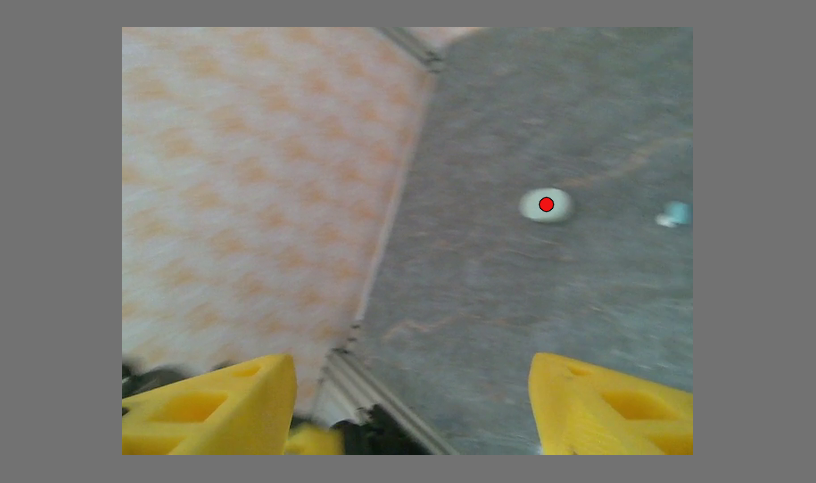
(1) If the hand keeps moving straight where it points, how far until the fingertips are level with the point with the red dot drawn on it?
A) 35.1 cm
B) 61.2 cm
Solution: A)
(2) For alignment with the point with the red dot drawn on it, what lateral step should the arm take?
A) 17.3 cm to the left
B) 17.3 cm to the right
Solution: B)
